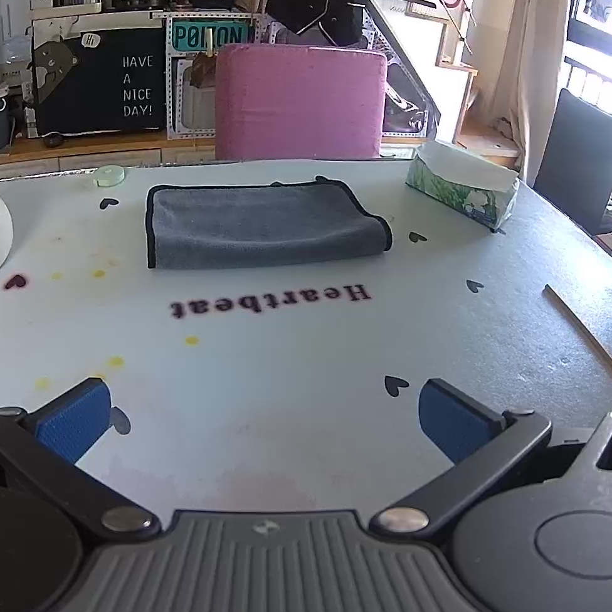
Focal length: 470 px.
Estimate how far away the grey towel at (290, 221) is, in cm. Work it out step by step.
Physical size ≈ 29.3 cm
Edges: (146, 230), (381, 216)
Apparent size = √((381 - 146)² + (230 - 216)²) = 235 px
Distance from the camera = focal length × physical size / apparent size = 470 × 29.3 / 235 = 58.6 cm
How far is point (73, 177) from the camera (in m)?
0.685
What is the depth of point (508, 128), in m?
2.739
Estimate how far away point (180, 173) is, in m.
0.718
